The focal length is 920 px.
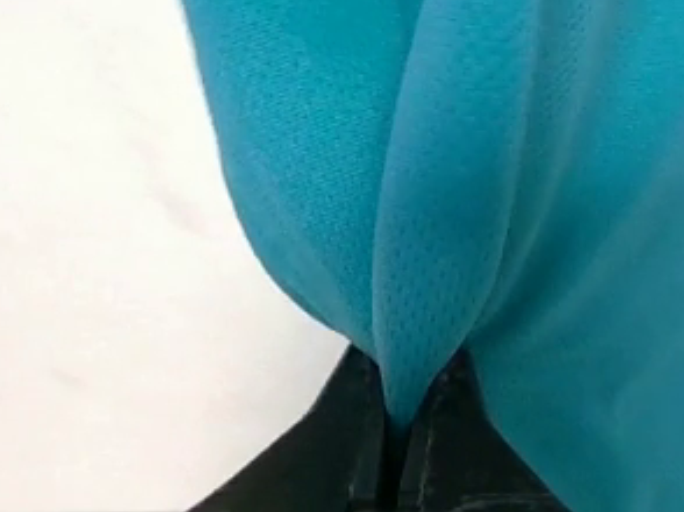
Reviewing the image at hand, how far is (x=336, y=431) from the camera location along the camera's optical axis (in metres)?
0.105

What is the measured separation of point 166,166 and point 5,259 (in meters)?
0.061

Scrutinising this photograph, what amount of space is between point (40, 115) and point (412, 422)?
216 mm

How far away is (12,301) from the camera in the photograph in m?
0.297

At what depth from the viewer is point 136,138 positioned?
282 mm

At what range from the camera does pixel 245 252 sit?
277 mm

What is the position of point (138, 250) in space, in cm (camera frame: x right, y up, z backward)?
(-6.1, 0.2, -28.5)

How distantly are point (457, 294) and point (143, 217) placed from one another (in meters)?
0.178

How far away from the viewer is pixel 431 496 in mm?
84

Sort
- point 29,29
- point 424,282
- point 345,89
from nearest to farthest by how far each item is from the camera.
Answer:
1. point 424,282
2. point 345,89
3. point 29,29

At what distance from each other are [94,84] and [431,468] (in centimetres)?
22.1

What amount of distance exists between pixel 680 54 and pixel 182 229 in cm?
15.1

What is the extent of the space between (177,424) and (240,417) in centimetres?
2.1

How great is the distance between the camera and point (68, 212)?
0.290 metres

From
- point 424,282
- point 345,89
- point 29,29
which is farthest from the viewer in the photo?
point 29,29

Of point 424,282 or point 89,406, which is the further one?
point 89,406

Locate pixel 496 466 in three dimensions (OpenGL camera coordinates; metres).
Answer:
(0.016, -0.021, -0.092)

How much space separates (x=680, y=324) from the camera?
22.5cm

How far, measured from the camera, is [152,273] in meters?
0.285

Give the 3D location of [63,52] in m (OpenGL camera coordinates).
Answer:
(-0.082, 0.061, -0.284)

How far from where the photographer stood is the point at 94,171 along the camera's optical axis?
0.286m

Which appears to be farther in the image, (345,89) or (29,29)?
(29,29)
